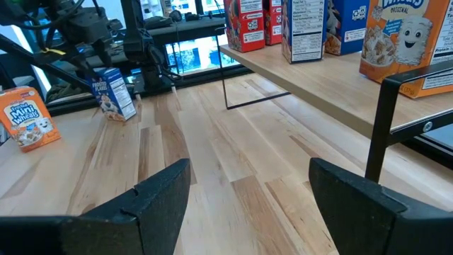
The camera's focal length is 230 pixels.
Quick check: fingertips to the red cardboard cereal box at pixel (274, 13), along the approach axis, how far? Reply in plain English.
13.1 inches.
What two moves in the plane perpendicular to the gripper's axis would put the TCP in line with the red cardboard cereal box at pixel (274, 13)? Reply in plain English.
You'd move 2.4 inches to the right and 3.9 inches up.
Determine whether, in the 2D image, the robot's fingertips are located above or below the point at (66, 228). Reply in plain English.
The robot's fingertips appear above the point at (66, 228) in the 2D image.
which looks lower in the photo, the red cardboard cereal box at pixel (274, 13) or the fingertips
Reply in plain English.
The fingertips are lower in the photo.
